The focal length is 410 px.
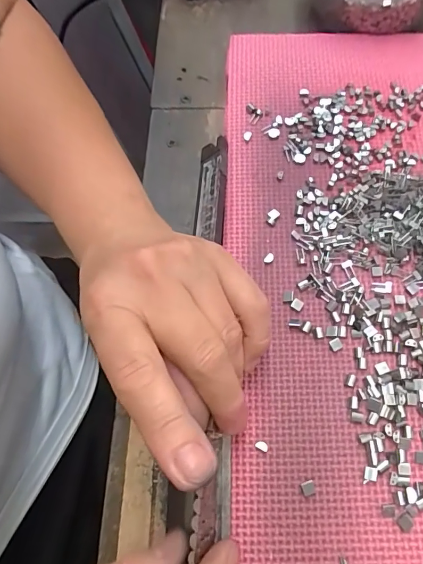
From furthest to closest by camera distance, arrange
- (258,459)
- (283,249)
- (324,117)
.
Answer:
(324,117), (283,249), (258,459)

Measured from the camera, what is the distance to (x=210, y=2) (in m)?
0.40

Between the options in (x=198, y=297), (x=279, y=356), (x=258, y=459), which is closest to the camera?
(x=198, y=297)

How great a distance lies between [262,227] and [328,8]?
0.21 metres

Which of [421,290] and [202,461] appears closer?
[202,461]

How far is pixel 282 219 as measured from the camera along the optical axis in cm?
26.5

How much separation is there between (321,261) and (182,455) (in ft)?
0.52

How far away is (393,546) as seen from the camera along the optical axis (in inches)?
7.10

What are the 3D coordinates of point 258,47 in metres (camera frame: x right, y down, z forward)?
(0.040, -0.186, 0.343)

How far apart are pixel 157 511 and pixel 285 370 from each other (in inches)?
4.02

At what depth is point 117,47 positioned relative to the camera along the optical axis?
0.65 meters

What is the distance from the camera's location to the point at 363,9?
32.1cm

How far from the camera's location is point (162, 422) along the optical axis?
138 millimetres

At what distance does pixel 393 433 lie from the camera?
199mm

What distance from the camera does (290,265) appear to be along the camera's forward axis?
253 millimetres

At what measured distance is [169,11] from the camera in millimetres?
395

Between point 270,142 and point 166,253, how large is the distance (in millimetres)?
161

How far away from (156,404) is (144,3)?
1036mm

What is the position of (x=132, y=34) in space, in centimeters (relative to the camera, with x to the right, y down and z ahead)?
(-10.7, -35.4, 64.5)

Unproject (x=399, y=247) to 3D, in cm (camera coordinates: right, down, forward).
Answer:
(11.8, -2.1, 24.4)

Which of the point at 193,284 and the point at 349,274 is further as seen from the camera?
the point at 349,274

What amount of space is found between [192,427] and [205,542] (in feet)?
0.25

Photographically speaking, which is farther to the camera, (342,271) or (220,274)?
(342,271)
